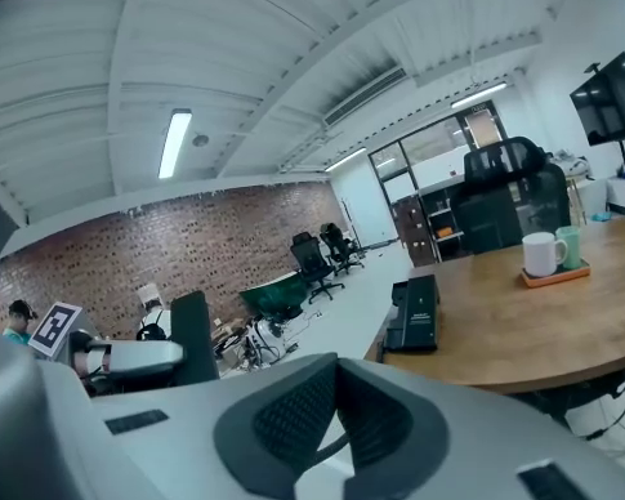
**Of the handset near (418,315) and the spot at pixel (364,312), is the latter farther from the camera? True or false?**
True

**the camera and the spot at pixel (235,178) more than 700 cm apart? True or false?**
False

